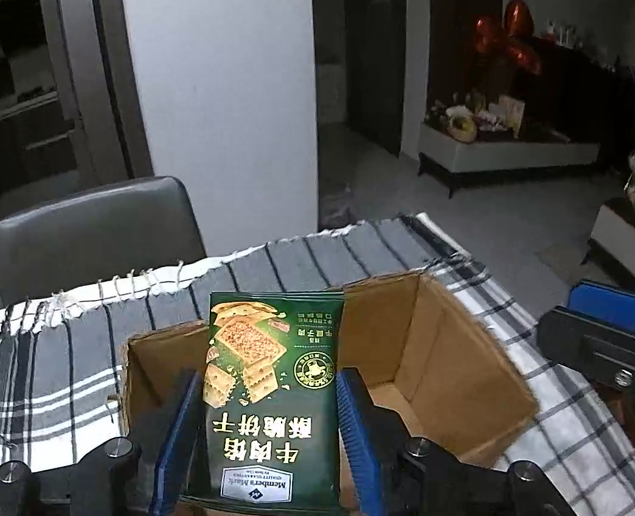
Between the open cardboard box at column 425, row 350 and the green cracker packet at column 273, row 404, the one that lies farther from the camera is the open cardboard box.
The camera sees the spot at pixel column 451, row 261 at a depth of 21.7 inches.
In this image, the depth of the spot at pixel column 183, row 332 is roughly 9.2 inches.
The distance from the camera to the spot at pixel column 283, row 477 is 3.8 inches.
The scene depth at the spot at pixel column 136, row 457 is 2.6 inches.
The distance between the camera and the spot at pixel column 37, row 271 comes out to 19.1 inches.
